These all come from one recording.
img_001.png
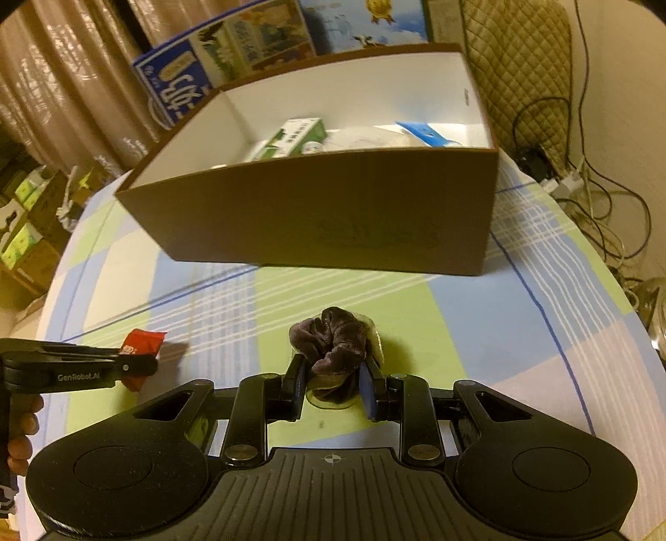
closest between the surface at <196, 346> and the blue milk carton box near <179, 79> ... surface at <196, 346>
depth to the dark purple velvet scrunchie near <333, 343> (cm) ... 13.9
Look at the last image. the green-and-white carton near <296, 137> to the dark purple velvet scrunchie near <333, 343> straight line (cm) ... 31.6
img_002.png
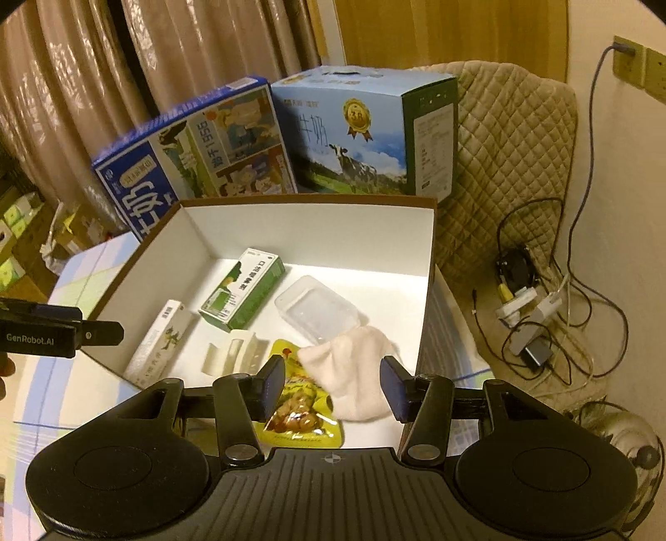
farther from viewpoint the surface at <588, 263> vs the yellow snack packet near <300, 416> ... surface at <588, 263>
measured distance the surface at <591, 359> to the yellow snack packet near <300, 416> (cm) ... 66.9
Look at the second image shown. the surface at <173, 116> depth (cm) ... 33.9
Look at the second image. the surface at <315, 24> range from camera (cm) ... 64.5
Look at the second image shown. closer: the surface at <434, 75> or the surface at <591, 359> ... surface at <434, 75>
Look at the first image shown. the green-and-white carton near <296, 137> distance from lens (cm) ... 36.4
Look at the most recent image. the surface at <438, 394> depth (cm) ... 8.2
